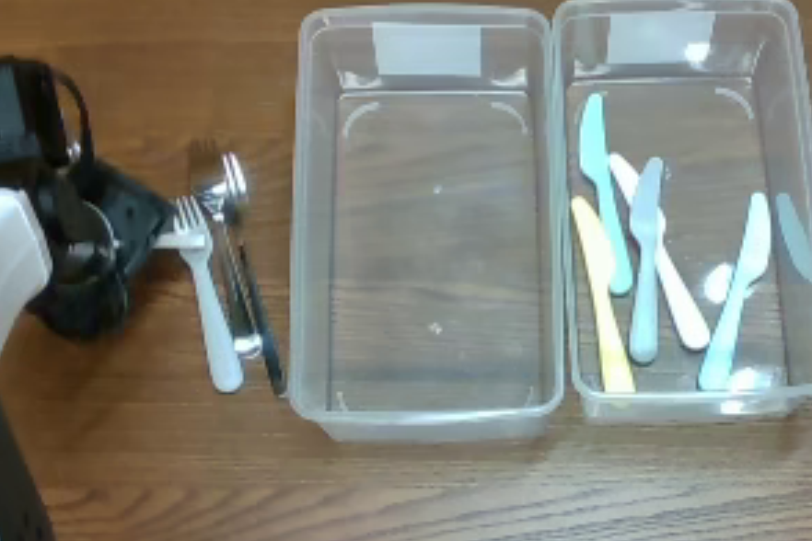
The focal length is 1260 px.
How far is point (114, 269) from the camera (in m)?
0.833
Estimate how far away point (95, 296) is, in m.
0.840
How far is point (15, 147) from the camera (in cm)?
72.0
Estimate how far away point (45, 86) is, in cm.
75.4
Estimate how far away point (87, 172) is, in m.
0.843
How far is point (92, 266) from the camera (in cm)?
79.6
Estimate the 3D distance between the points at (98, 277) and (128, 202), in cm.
5.9
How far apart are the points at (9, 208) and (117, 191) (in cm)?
22.2
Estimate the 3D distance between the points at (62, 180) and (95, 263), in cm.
11.3
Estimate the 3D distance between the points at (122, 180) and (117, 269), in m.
0.067
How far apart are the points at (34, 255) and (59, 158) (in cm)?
13.7
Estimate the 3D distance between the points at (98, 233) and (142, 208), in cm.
6.0
